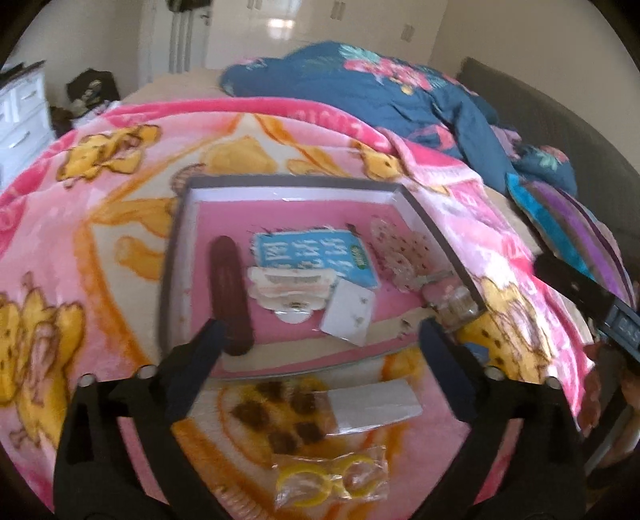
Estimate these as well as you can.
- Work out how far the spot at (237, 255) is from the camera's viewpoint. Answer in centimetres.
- approx. 22.3cm
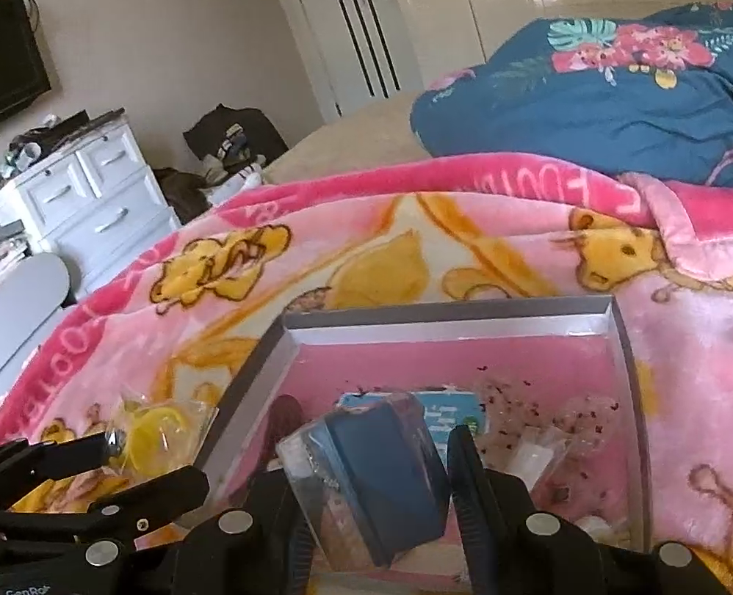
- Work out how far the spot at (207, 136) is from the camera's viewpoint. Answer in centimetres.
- approx. 212.8cm
